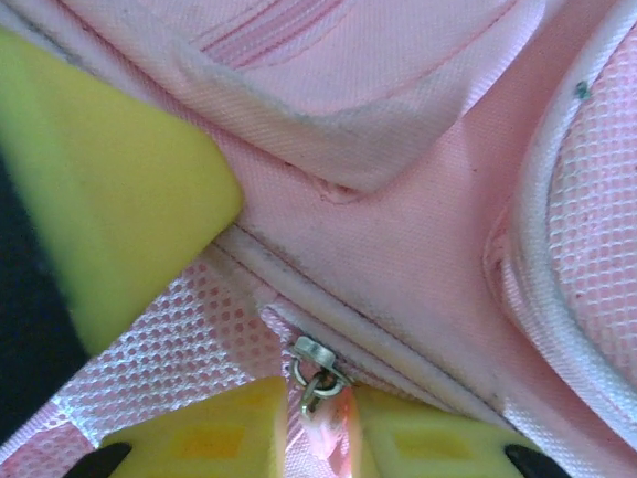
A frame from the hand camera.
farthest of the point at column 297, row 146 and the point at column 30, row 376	The point at column 297, row 146
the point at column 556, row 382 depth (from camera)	3 inches
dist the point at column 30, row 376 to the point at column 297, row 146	2 inches
